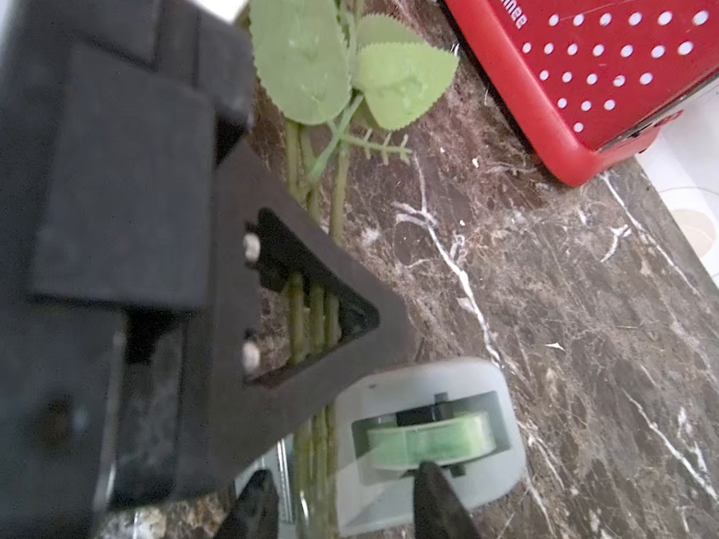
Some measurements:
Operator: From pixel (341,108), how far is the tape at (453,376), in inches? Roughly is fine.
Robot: About 4in
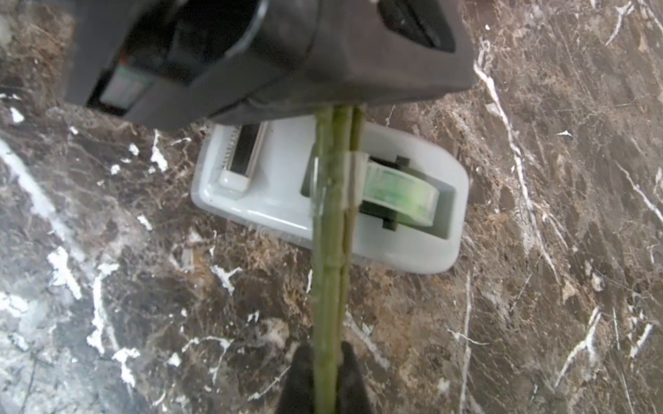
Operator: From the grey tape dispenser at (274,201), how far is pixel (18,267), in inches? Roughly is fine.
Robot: About 4in
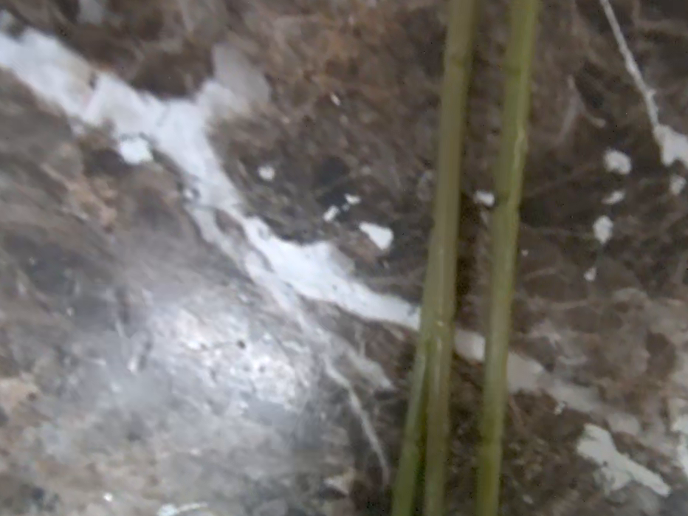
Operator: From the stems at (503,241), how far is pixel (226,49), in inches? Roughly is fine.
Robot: About 2in
